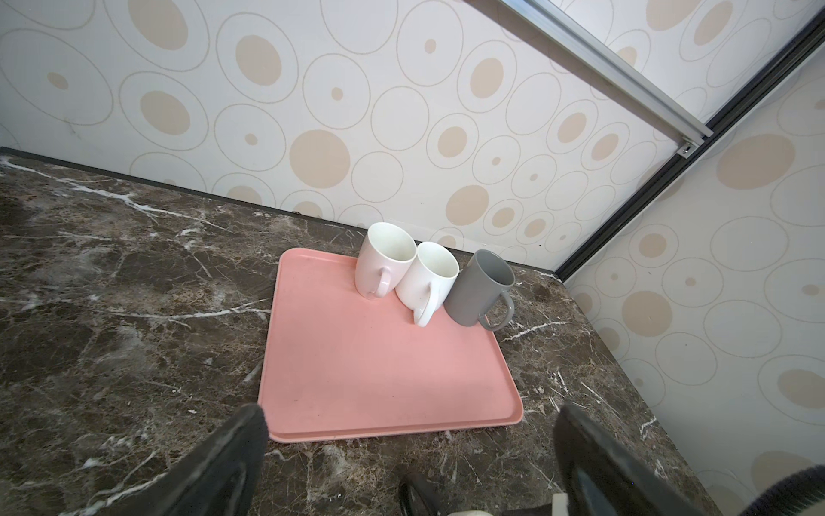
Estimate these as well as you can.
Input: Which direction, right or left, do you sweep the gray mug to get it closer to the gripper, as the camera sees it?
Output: Left
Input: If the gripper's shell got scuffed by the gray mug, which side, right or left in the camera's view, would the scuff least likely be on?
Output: Left
